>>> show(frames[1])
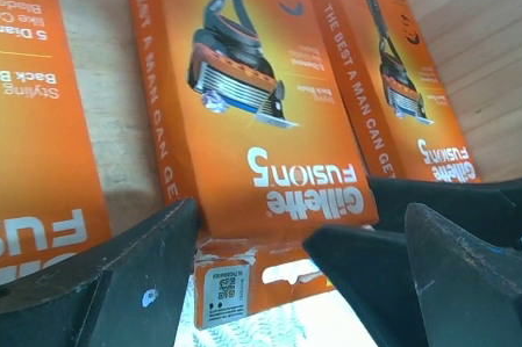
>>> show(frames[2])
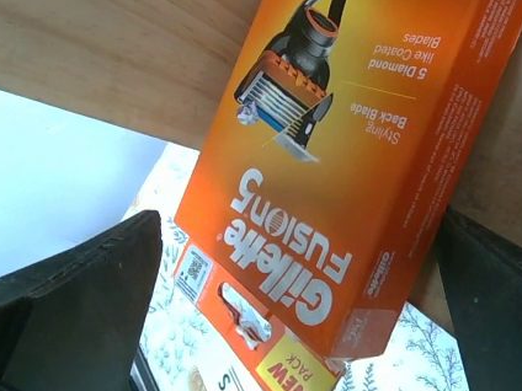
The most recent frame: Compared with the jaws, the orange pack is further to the right in the image.
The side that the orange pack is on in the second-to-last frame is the left.
